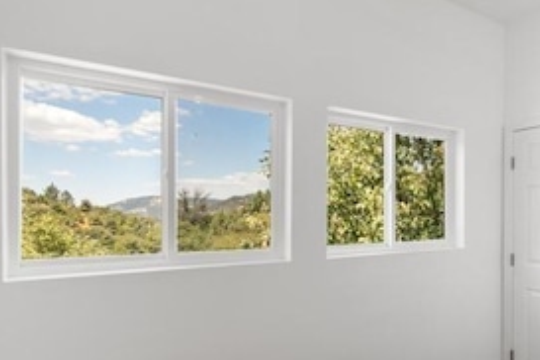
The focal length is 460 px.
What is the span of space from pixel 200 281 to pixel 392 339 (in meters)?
1.24

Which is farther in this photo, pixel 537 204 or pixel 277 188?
pixel 537 204

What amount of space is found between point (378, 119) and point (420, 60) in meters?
0.49

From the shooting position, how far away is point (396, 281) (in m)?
2.65

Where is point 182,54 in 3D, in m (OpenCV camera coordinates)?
(-0.35, -0.53, 2.15)

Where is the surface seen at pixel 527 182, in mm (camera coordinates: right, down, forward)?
(1855, 26, 3039)

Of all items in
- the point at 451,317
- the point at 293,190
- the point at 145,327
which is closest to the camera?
the point at 145,327

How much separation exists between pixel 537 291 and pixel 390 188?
1.32 m

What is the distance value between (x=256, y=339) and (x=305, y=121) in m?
1.12

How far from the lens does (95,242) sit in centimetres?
206

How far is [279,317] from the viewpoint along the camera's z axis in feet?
7.44

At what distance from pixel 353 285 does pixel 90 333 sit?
1309 millimetres

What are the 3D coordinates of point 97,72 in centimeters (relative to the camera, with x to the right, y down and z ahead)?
(-67, -43, 207)

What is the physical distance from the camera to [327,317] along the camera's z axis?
7.85ft

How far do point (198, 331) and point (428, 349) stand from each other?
5.00 feet

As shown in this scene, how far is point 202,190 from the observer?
2.28 meters

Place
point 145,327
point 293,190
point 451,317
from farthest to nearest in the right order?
1. point 451,317
2. point 293,190
3. point 145,327

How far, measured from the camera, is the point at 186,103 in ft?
7.43

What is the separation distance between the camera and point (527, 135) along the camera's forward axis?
3056mm

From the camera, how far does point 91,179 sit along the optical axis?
6.85 ft

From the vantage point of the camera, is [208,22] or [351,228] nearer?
[208,22]

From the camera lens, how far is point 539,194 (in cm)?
296

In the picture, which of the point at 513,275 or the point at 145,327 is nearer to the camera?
the point at 145,327
